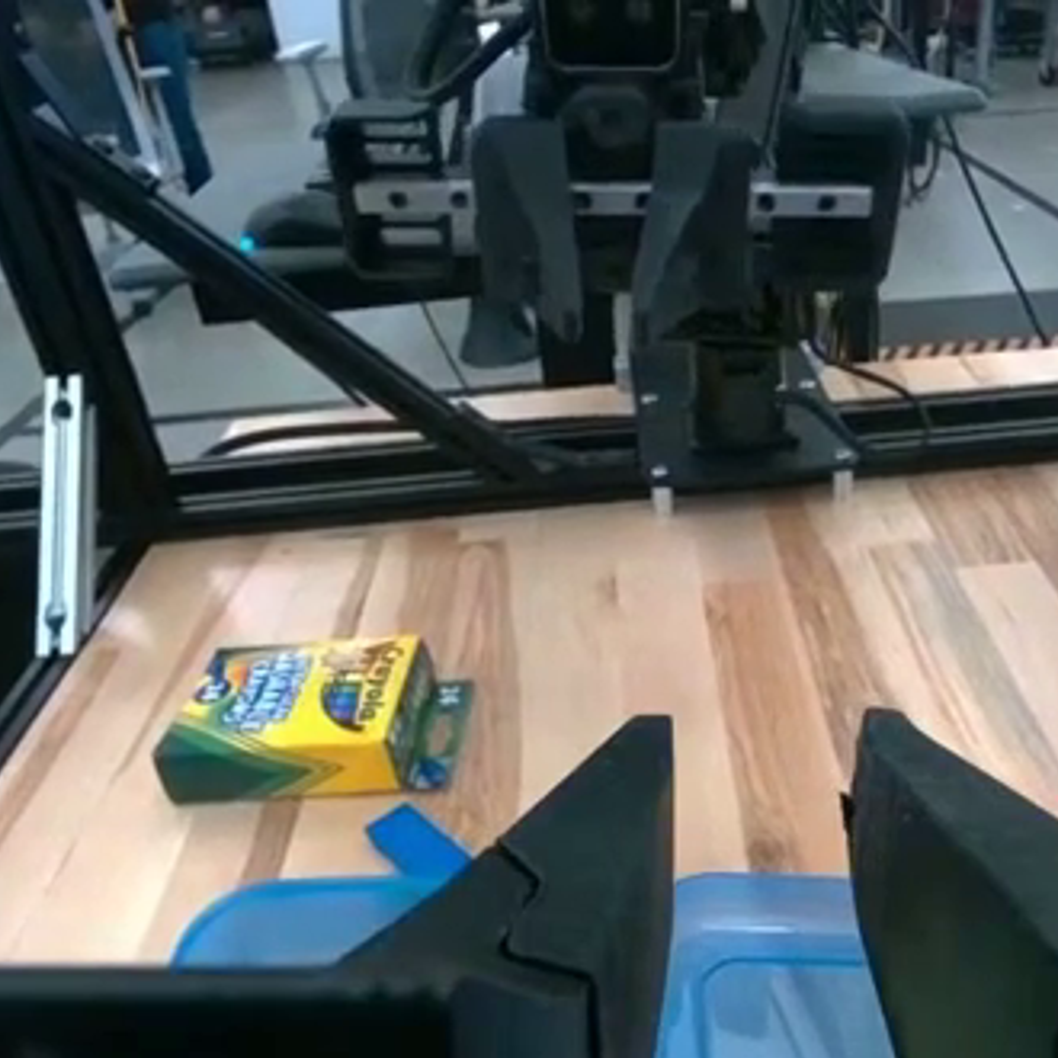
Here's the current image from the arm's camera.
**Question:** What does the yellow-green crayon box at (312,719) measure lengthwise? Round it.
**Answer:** 0.12 m.

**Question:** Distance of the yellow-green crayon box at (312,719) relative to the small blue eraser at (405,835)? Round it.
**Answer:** 0.06 m.

